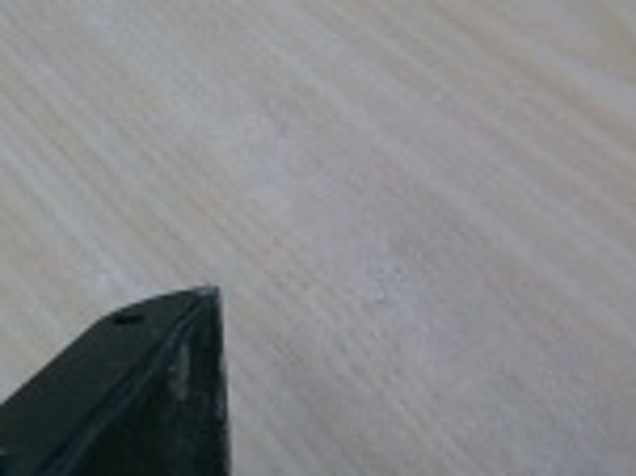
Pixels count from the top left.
**Quick one: point 456,145 nearer the lens than point 292,431?**
No

**depth check: point 347,419 vs point 301,35, which is farther**
point 301,35

**What distance separates point 128,120 from the camera? Give it in cm. Just the number.**
16.1

**depth of point 423,69
Give it in cm. Just the number.**
16.5

